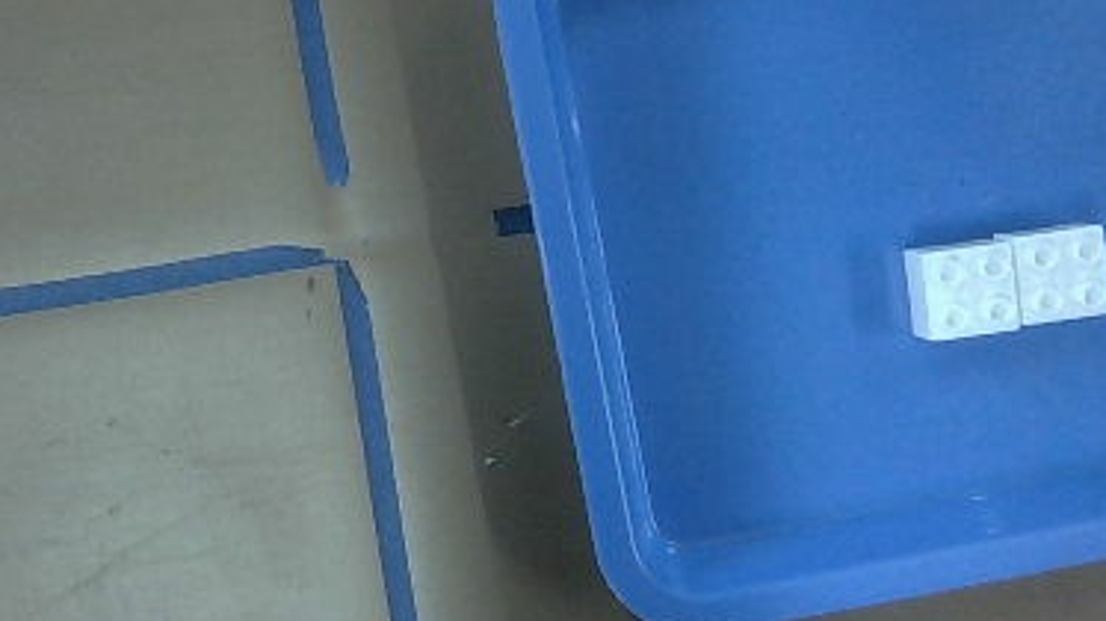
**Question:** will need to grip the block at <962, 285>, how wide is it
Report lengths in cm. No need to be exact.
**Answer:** around 4 cm

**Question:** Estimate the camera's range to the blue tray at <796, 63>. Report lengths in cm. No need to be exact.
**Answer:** around 51 cm

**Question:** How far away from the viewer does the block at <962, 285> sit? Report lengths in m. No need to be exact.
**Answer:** around 0.49 m

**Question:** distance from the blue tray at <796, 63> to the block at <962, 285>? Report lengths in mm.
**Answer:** around 100 mm

